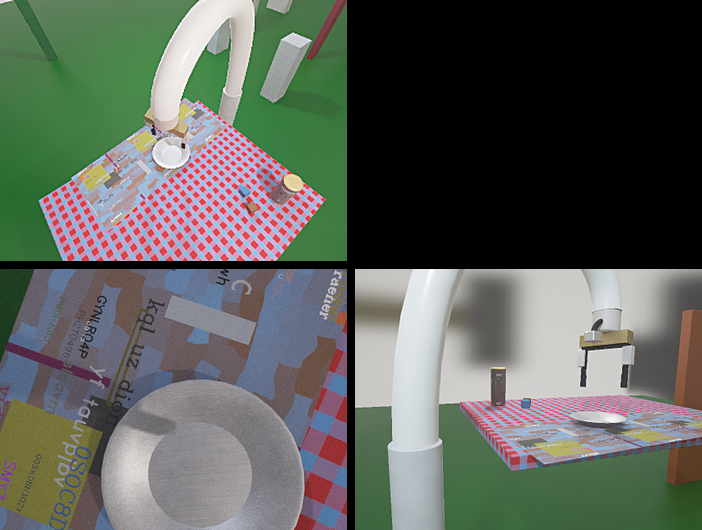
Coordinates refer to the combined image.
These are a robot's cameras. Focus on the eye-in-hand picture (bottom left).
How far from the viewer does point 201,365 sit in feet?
0.68

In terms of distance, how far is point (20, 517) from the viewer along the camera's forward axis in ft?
0.70

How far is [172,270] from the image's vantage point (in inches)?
8.34

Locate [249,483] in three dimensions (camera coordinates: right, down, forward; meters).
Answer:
(0.057, 0.064, 0.198)

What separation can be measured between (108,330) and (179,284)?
0.07m

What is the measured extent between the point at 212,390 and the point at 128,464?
0.08 meters

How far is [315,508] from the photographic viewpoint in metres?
0.20

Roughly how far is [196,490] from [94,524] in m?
0.09

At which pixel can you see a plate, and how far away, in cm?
(202, 462), 20.1 cm

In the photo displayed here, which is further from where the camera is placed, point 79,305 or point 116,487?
point 79,305

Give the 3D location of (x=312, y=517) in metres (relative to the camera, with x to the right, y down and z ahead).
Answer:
(0.105, 0.090, 0.198)

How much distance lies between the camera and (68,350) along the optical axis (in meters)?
0.21

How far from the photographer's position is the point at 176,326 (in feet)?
0.69

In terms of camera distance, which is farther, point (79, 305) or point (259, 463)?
point (79, 305)

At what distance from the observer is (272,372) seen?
0.20 meters

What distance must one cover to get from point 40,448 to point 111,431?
0.06 m

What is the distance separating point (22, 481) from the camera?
0.702ft
